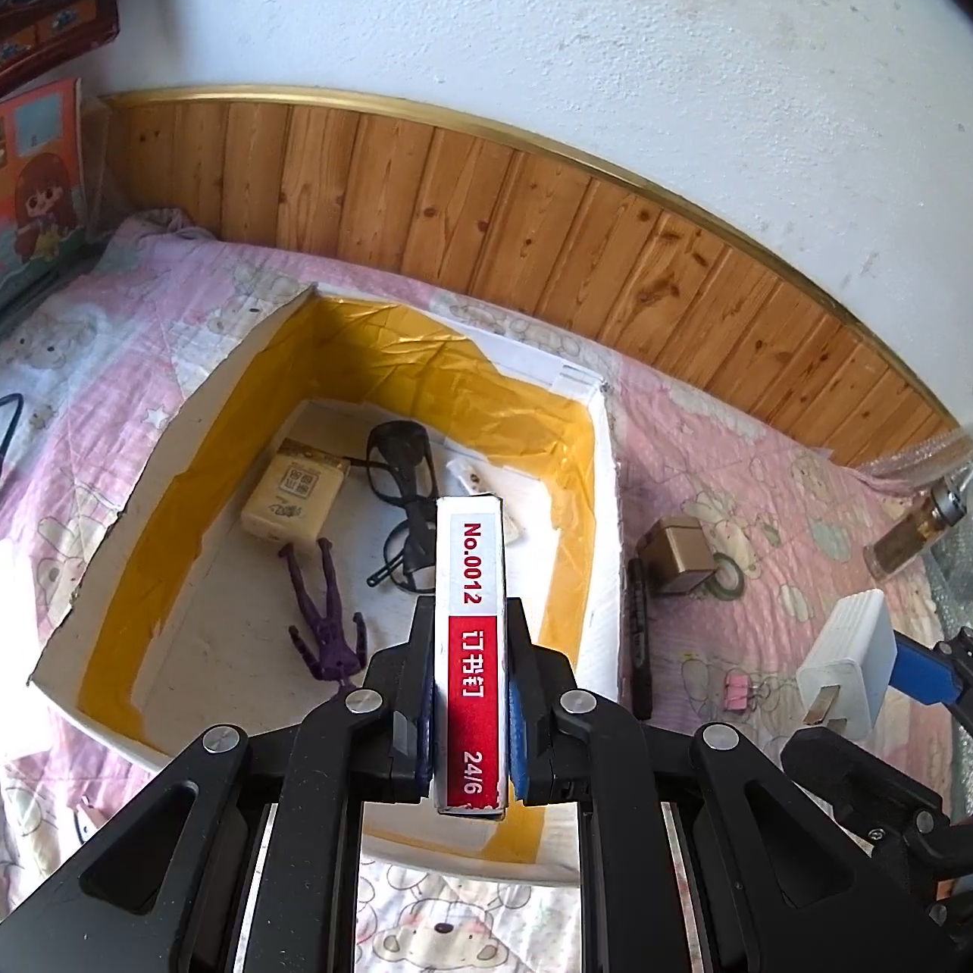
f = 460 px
Operator: Is the white box at (469, 615) small enough across to fit a 3 cm opening?
[A] No
[B] Yes
Robot: B
Operator: Give me the range from the camera to the white box at (469, 615).
[A] 21 cm
[B] 9 cm
[C] 14 cm
Robot: B
